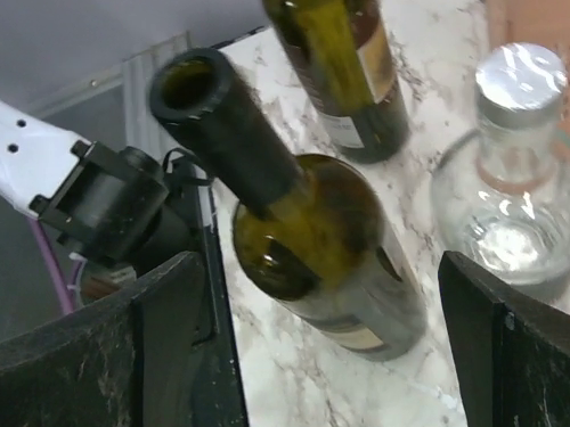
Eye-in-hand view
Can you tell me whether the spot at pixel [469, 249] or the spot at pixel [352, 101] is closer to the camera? The spot at pixel [469, 249] is closest.
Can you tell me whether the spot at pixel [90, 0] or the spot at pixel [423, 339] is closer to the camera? The spot at pixel [423, 339] is closest.
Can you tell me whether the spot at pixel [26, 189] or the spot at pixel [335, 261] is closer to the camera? The spot at pixel [335, 261] is closest.
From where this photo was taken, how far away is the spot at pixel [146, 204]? 38.5 centimeters, roughly.
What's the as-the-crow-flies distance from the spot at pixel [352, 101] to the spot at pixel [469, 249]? It's about 16.1 centimeters.
